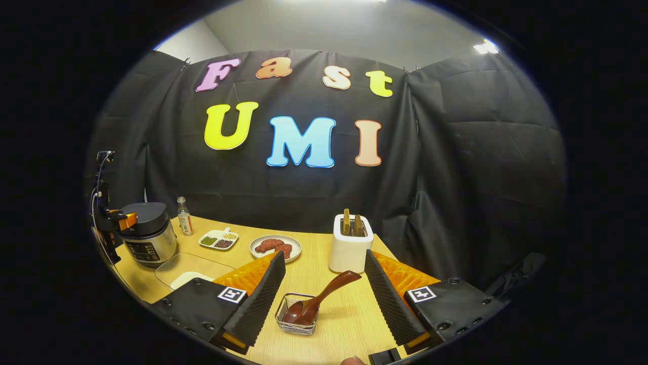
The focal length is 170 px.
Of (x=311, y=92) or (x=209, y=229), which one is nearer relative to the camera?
(x=209, y=229)

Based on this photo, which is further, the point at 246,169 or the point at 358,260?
the point at 246,169

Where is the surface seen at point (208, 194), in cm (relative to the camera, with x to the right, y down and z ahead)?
(-67.5, 5.6, 76.7)

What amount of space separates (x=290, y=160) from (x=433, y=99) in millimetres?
981

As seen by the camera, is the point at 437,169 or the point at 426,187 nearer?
the point at 437,169

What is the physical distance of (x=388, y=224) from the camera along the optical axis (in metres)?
0.95

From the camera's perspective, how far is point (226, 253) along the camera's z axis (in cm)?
49.3

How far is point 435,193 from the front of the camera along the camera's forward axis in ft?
2.40

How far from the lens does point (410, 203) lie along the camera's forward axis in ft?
2.95

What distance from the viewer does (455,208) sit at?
596mm

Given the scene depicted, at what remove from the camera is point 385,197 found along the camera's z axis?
962 mm

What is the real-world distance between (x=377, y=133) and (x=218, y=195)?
3.379 feet

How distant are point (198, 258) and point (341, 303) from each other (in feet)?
1.73

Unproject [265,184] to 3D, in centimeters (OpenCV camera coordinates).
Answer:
(-32.8, -0.9, 84.2)

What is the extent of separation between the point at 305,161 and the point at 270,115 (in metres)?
0.36

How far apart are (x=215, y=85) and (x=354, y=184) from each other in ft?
3.88

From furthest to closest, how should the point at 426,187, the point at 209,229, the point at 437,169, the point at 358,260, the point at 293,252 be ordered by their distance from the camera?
the point at 426,187 → the point at 437,169 → the point at 209,229 → the point at 293,252 → the point at 358,260

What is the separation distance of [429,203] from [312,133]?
788 millimetres

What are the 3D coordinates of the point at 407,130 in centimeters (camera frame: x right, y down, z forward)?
(52.9, -40.2, 89.5)

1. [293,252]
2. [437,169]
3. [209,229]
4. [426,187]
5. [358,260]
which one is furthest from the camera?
[426,187]

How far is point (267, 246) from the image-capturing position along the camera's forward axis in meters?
0.56

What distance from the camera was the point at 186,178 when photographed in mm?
708

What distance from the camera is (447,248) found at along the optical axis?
22.92 inches
